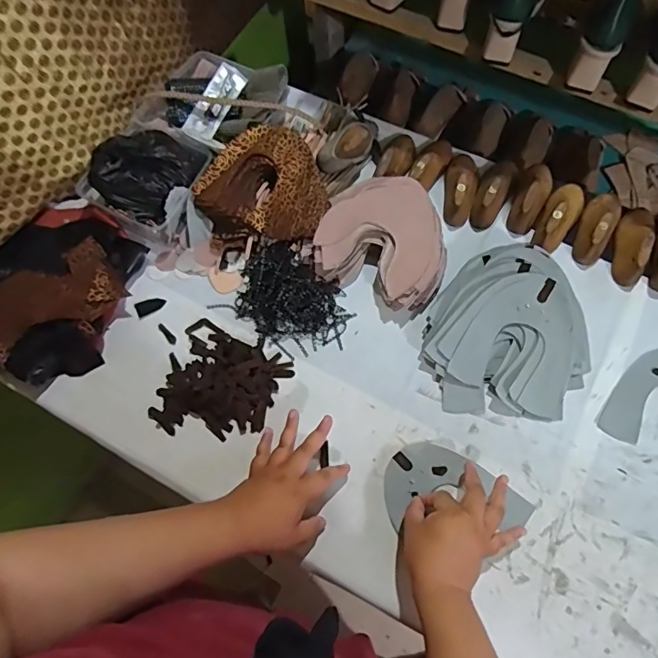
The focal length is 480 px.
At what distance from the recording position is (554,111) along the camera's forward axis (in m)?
1.083

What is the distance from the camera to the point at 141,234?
0.765 metres

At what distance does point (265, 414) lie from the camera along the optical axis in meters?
0.650

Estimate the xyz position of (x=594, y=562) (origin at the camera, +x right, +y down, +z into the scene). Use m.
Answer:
(0.313, 0.276, 0.564)

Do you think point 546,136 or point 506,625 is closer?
point 506,625

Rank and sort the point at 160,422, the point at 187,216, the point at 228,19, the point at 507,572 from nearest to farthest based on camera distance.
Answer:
the point at 507,572 < the point at 160,422 < the point at 187,216 < the point at 228,19

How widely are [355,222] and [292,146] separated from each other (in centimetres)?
15.8

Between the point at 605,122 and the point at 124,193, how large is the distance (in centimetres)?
100.6

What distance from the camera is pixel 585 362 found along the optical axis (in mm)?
667

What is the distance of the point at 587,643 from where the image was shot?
0.527m

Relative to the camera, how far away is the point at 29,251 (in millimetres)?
790

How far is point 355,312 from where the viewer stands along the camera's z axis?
715 mm

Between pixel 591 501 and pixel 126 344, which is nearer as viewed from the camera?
pixel 591 501

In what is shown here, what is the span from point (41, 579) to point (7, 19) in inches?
26.03

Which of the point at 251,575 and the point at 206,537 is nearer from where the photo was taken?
the point at 206,537

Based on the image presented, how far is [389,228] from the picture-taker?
71.0 cm

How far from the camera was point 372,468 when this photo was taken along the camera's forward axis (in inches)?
24.36

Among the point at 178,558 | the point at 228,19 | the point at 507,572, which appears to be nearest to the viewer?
the point at 178,558

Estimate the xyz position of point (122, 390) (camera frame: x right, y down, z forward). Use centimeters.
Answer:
(-28.6, 8.6, 68.0)

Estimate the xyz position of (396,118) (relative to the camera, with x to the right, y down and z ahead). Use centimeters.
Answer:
(13.3, -41.3, 95.2)

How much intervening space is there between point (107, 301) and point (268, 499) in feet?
1.239

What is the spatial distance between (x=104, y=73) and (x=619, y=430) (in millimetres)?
922

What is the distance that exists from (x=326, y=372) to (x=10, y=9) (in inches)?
24.08
